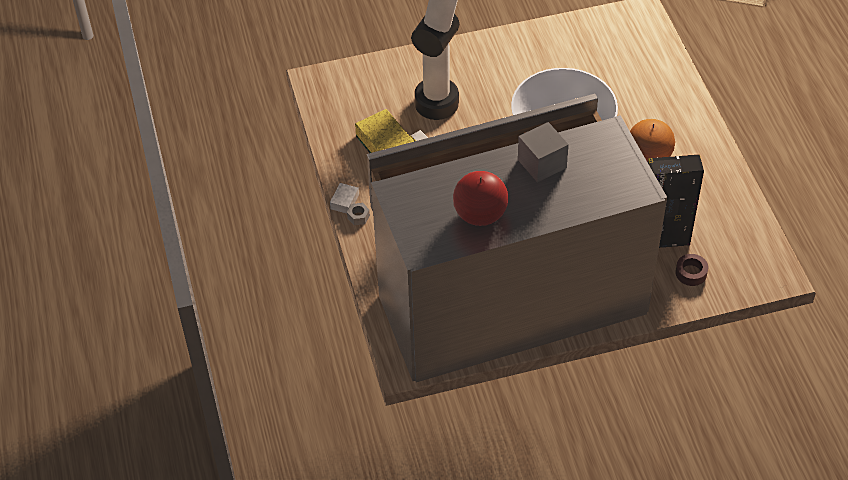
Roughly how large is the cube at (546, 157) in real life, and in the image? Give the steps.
True size ≈ 7.0 cm
Opposite edges: (532, 129), (554, 173)
Size in pixels = √((554 - 532)² + (173 - 129)²) = 49 px
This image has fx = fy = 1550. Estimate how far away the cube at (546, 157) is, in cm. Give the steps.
Distance = focal length × true size / size in pixels = 1550 × 7.0 / 49 = 221.4 cm
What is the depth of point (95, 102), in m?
3.878
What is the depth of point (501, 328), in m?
2.311
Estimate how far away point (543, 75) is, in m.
2.648
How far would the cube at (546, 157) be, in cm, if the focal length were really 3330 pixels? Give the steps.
Distance = focal length × true size / size in pixels = 3330 × 7.0 / 49 = 475.7 cm
